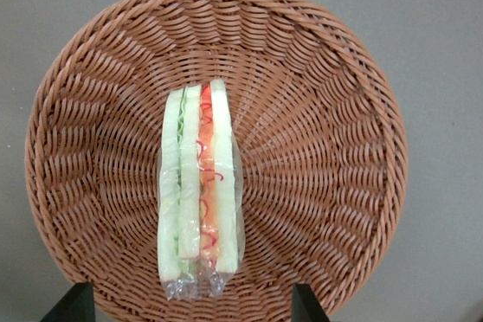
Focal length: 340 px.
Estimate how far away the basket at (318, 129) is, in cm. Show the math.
Actual span ≈ 28.6 cm
Opposite edges: (25, 162), (406, 162)
Span in pixels = 406 - 25 = 381 px
Depth = focal length × actual span / span in pixels = 340 × 28.6 / 381 = 25.5 cm
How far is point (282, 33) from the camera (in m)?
0.24
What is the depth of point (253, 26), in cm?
24.7
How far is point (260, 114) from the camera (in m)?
0.28
